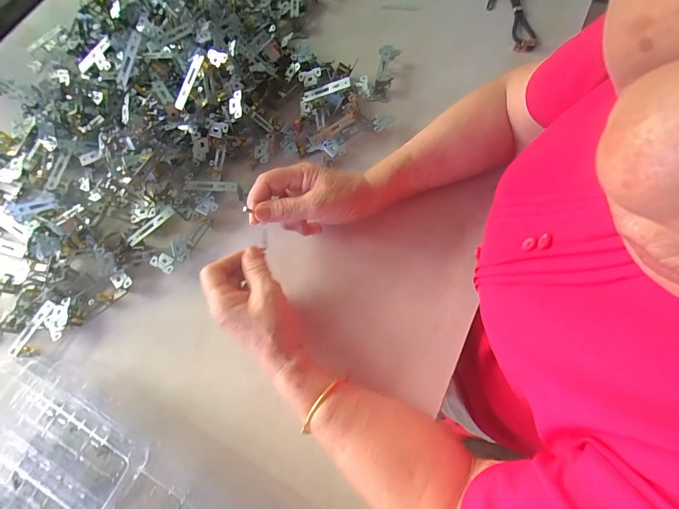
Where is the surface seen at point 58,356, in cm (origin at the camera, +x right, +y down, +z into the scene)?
(-33.6, 12.2, 39.2)

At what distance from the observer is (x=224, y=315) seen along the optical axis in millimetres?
312

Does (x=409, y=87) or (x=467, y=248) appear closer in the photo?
(x=467, y=248)

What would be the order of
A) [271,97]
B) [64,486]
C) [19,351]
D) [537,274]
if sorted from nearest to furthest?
[537,274] → [64,486] → [19,351] → [271,97]

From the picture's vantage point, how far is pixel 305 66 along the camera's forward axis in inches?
19.35

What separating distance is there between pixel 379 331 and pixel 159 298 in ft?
0.902

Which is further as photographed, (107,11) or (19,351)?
(107,11)

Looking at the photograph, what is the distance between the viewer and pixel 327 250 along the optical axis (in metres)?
0.421

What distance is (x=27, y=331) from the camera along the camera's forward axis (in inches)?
15.29

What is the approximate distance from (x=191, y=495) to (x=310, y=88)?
486 millimetres

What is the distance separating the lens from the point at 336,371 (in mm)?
360

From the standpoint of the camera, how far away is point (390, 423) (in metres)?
0.310

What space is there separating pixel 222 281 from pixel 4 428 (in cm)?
25.2

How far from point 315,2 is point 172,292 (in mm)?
538

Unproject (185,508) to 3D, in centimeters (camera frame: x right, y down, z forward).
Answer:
(-13.6, 22.5, 28.9)

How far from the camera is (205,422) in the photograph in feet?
1.168

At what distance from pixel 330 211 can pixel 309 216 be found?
0.023 metres

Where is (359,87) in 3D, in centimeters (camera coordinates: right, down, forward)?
(2.8, -23.0, 45.0)

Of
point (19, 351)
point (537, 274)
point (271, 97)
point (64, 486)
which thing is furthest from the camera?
point (271, 97)

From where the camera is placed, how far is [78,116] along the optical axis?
0.454m

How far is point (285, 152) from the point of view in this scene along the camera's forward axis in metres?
0.452

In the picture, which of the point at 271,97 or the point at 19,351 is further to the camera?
the point at 271,97

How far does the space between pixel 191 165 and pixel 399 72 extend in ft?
1.124
